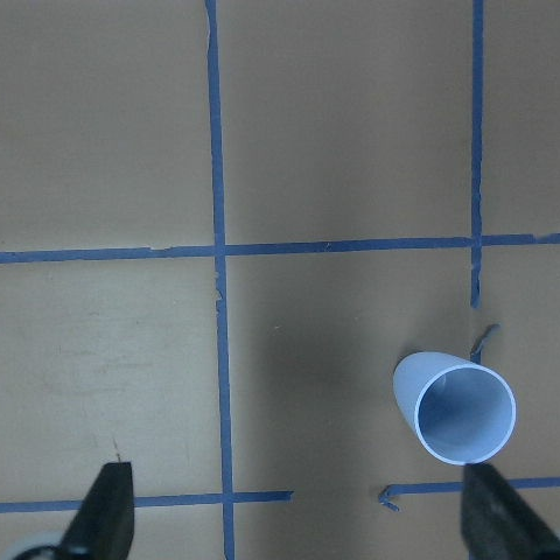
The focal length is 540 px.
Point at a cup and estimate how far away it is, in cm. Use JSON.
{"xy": [454, 401], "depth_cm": 49.8}
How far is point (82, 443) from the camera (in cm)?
51.6
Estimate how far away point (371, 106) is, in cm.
49.7
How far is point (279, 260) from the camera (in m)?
0.51
